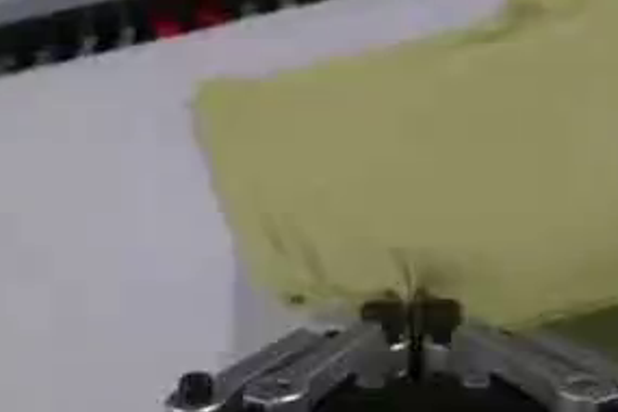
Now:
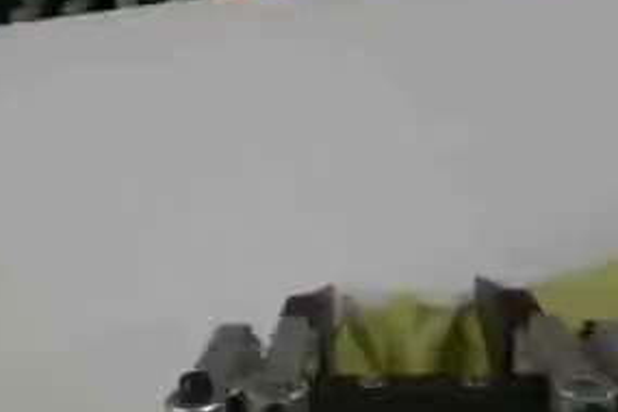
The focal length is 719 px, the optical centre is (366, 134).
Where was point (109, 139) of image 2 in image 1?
[87, 133]
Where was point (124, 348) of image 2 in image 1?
[108, 224]
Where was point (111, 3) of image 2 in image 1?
[72, 60]
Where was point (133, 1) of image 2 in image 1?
[90, 52]
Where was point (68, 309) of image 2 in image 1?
[75, 212]
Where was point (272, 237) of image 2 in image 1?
[186, 168]
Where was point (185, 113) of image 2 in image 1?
[133, 114]
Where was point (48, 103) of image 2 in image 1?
[45, 117]
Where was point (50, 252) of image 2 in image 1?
[61, 190]
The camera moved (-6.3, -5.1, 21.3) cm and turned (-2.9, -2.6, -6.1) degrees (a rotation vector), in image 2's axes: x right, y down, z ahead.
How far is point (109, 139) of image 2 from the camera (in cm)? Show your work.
Match in image 1: (87, 133)
Lens distortion: small
Without the rotation = (87, 133) rotated by (2.9, 2.6, 6.1) degrees = (127, 69)
Shift in y = 69 - 139 = -70 px
Pixels from centre = 69 - 134 = -65 px
Depth = (focal length · move down - pixels from centre · move ahead) / shift = (719 · (-5.1) - (-65) · 21.3) / (-70) = (-3666.9 - (-1384.5)) / (-70) = -2282.4 / (-70) = 32.6 cm
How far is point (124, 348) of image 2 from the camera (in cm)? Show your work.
Match in image 1: (108, 224)
Lens distortion: small
Without the rotation = (108, 224) rotated by (2.9, 2.6, 6.1) degrees = (139, 161)
Shift in y = 161 - 348 = -187 px
Pixels from centre = 161 - 134 = 27 px
Depth = (focal length · move down - pixels from centre · move ahead) / shift = (719 · (-5.1) - 27 · 21.3) / (-187) = (-3666.9 - 575.1) / (-187) = -4242 / (-187) = 22.7 cm
